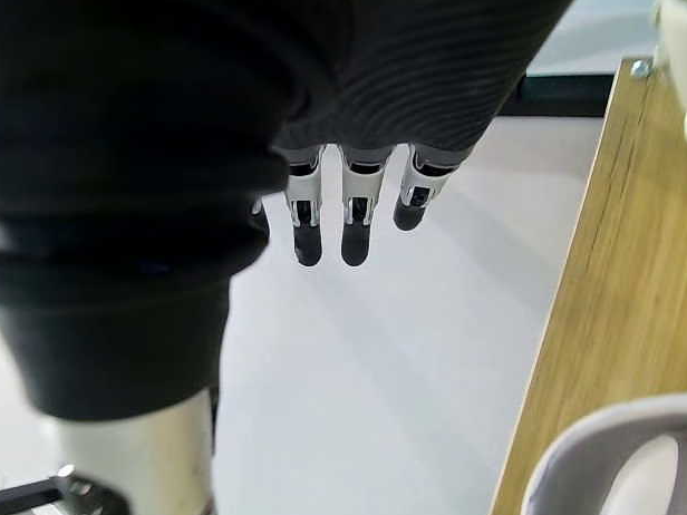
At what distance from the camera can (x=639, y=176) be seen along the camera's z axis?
0.694 feet

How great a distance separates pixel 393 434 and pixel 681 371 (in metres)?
0.20

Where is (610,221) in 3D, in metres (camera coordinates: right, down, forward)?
(0.166, -0.022, 0.214)

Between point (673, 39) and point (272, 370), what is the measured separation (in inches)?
14.88

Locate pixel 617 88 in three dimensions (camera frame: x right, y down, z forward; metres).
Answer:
(0.183, -0.113, 0.230)

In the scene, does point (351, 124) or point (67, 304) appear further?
point (351, 124)

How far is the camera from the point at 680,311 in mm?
184

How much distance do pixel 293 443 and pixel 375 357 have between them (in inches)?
4.93

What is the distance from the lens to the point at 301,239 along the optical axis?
0.17m

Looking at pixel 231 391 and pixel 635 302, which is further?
pixel 231 391

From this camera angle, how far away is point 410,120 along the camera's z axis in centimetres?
7.0

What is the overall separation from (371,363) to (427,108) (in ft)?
0.93

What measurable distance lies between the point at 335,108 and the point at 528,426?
22.7cm

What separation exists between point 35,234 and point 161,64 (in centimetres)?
2.7

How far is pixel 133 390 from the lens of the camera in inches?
1.99

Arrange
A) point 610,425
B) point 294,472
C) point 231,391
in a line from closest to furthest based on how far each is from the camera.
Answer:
point 610,425
point 294,472
point 231,391

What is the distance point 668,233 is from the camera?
19.7 cm

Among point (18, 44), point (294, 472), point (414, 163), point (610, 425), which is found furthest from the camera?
point (294, 472)

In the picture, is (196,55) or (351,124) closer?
(196,55)

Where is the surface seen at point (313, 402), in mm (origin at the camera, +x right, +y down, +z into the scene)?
(-30, 148, 335)

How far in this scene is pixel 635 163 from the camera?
21.5cm

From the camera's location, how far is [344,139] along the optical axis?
7.6cm

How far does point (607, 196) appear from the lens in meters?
0.22
